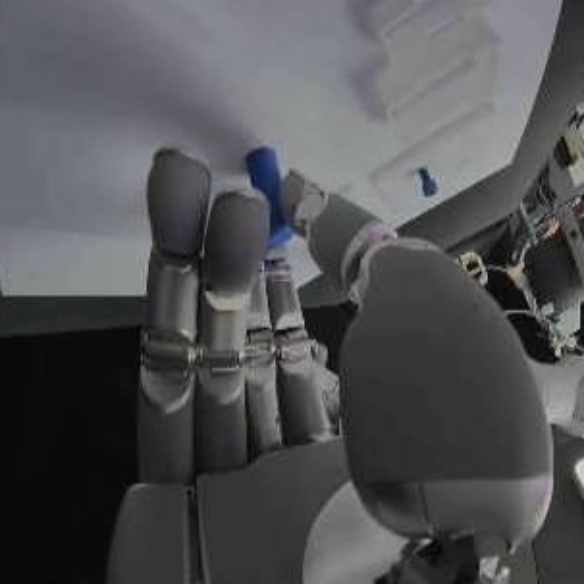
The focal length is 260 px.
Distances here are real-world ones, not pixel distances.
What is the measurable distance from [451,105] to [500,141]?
117 millimetres

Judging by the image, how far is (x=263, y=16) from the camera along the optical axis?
74 mm

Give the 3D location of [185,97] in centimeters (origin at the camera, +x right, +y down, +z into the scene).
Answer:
(-4.5, -6.3, 9.1)

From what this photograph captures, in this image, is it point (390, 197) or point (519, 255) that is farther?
point (519, 255)

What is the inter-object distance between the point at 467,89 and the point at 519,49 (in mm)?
45

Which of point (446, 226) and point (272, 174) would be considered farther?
point (446, 226)

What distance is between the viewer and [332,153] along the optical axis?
0.159m

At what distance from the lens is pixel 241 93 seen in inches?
3.95

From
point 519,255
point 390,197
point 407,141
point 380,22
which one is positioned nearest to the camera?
point 380,22

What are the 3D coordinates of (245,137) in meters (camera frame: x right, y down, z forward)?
(-0.025, -0.062, 0.123)

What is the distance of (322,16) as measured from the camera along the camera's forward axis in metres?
0.079

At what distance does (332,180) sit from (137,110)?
138 mm

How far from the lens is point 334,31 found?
0.086 metres

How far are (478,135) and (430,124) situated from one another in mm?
73

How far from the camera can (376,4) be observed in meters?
0.078

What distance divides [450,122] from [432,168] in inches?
2.23

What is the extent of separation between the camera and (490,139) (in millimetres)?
187

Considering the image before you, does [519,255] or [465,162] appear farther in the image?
[519,255]

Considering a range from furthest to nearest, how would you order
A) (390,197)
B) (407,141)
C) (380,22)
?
(390,197) > (407,141) > (380,22)

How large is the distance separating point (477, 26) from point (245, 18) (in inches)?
4.69

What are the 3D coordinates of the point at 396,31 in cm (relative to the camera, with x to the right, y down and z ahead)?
(4.5, -9.8, 9.1)

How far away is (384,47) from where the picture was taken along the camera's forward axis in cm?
9.6

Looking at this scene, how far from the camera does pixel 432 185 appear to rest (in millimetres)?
191
